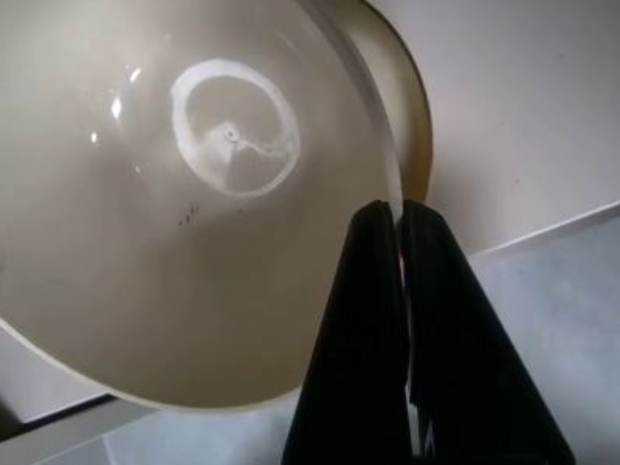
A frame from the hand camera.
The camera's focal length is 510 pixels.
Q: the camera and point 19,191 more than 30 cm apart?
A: Nope
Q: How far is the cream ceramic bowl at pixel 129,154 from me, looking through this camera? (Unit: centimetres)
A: 21.0 cm
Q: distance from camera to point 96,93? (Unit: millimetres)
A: 200 mm
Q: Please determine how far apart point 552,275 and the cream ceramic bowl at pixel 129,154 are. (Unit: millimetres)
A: 510 mm
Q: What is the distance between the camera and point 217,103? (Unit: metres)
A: 0.199 m
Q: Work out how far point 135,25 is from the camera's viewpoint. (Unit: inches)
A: 7.3 in
